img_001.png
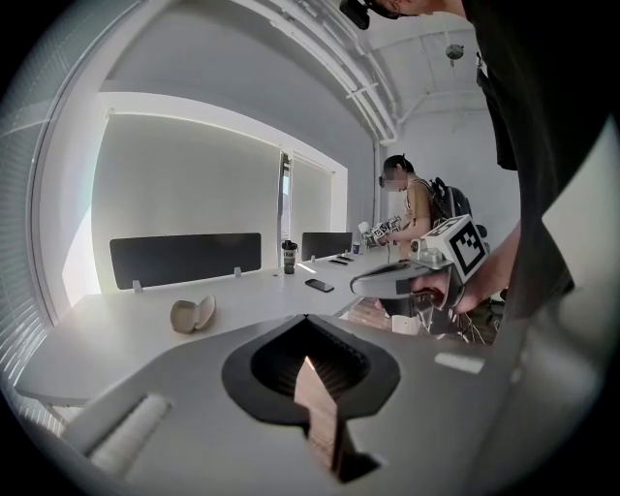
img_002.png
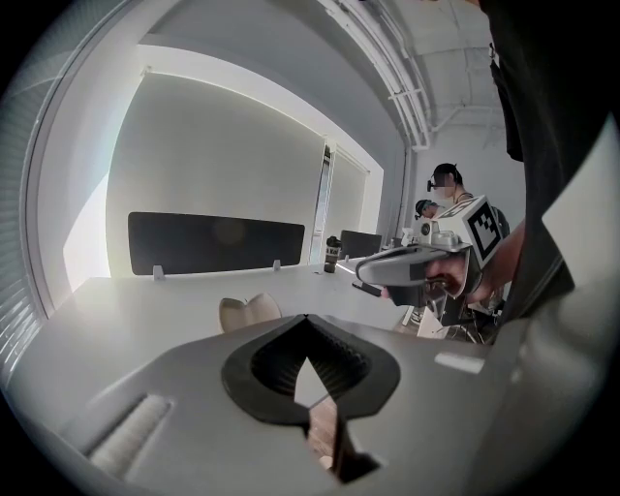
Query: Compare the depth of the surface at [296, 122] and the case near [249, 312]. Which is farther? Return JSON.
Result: {"result": "surface at [296, 122]"}
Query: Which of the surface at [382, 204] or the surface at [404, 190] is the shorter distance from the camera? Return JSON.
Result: {"result": "surface at [382, 204]"}
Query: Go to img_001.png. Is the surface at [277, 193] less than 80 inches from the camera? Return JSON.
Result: {"result": true}
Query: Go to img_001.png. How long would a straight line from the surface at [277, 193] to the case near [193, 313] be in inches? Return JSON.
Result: {"result_in": 42.6}
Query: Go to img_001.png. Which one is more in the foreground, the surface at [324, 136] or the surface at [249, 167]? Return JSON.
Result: {"result": "surface at [249, 167]"}
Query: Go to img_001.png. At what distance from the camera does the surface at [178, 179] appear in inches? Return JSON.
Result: {"result_in": 25.9}
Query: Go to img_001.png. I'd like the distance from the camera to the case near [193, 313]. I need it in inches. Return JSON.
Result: {"result_in": 15.5}
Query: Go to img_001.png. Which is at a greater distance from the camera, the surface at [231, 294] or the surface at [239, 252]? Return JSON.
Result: {"result": "surface at [239, 252]"}
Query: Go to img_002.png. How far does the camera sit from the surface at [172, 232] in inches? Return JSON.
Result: {"result_in": 16.3}
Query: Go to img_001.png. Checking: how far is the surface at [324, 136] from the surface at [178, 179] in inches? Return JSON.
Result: {"result_in": 61.5}
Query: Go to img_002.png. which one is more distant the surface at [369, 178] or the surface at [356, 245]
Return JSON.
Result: {"result": "surface at [369, 178]"}
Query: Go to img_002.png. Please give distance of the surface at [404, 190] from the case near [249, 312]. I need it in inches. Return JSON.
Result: {"result_in": 131.5}
